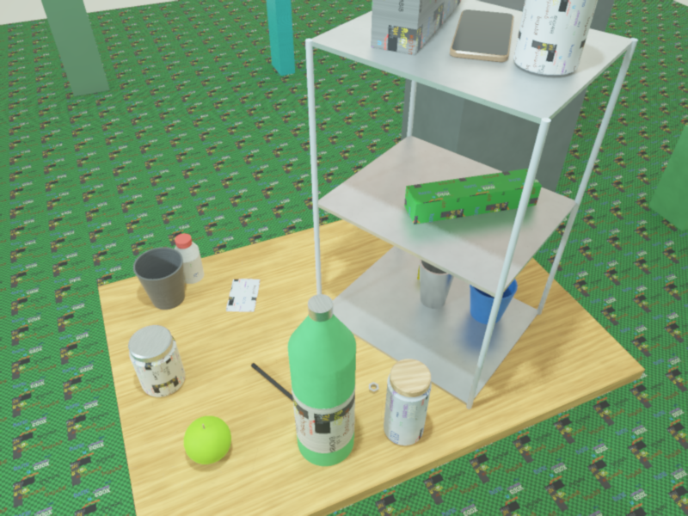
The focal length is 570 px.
Seen from the camera, pixel (561, 273) lies at a depth of 243 centimeters.
Pixel (512, 301) and the box located at (468, 196) are 33 centimeters apart.
Looking through the camera, the box located at (468, 196) is about 84 centimeters away.
From the pencil located at (272, 381) to the card located at (242, 295) it is 22 centimeters.
The card located at (242, 295) sits 111 centimeters from the camera.
The pencil located at (272, 381) is at a depth of 95 centimeters.
